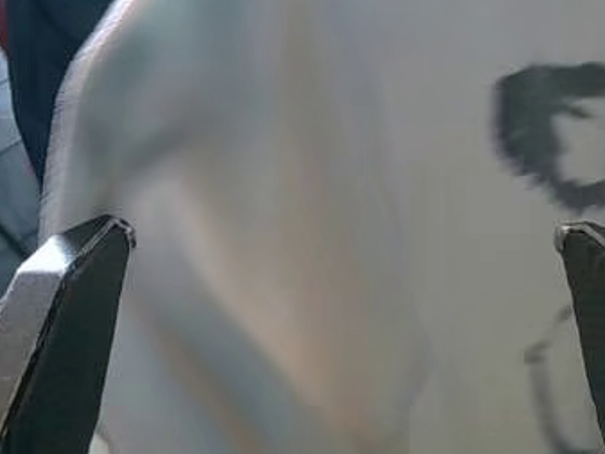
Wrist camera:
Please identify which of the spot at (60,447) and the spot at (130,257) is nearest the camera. spot at (60,447)
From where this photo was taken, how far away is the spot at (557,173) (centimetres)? 25.3
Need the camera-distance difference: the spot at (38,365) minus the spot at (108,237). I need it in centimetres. -2.7
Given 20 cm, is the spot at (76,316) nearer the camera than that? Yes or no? Yes
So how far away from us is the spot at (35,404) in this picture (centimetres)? 7.5
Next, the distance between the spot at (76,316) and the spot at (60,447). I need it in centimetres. 1.4
